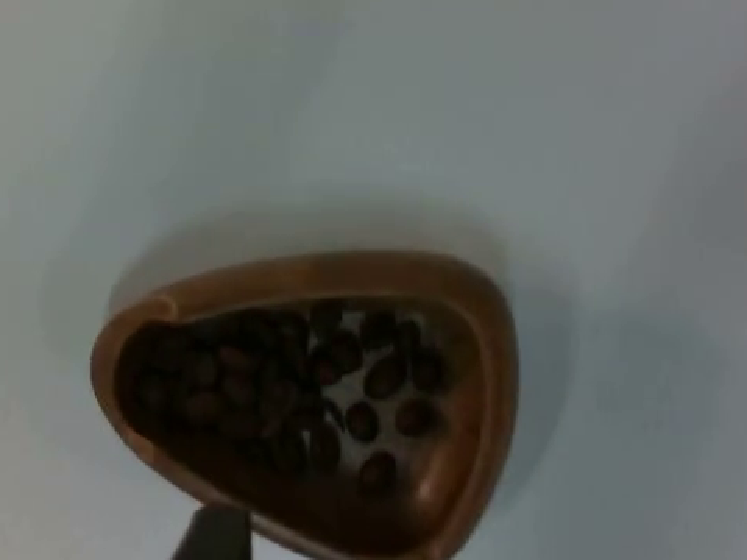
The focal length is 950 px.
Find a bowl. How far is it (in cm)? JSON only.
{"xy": [400, 535], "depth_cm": 21.6}
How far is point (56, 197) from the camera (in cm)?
21.8
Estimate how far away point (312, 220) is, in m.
0.22
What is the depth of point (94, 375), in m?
0.21
